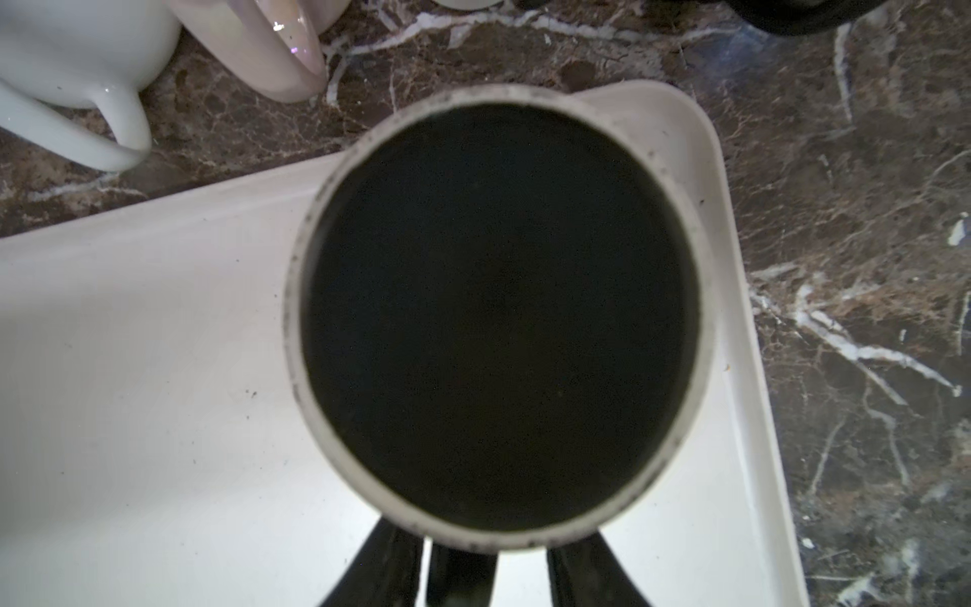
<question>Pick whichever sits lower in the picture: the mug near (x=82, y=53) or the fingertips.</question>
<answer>The fingertips are lower in the picture.</answer>
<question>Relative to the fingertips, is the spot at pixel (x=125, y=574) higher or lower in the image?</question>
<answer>The spot at pixel (x=125, y=574) is lower in the image.</answer>
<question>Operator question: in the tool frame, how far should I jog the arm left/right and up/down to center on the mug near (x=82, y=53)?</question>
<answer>Move 6.1 inches to the left and 4.3 inches up.</answer>
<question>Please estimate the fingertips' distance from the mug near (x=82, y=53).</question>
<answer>The mug near (x=82, y=53) is 8.4 inches away.</answer>
